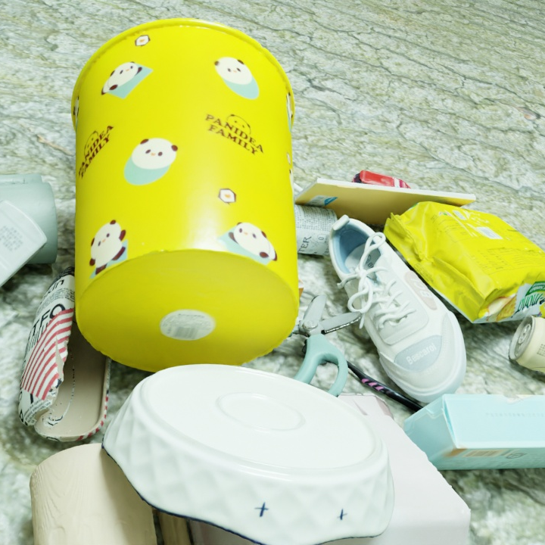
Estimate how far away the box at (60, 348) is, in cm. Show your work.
Opposite edges: (73, 268), (56, 441)
True span ≈ 15.3 cm
Span in pixels = √((73 − 56)² + (441 − 268)²) = 174 px
Focal length ≈ 690 px
Distance = focal length × true span ÷ span in pixels = 690 × 15.3 ÷ 174 = 60.7 cm
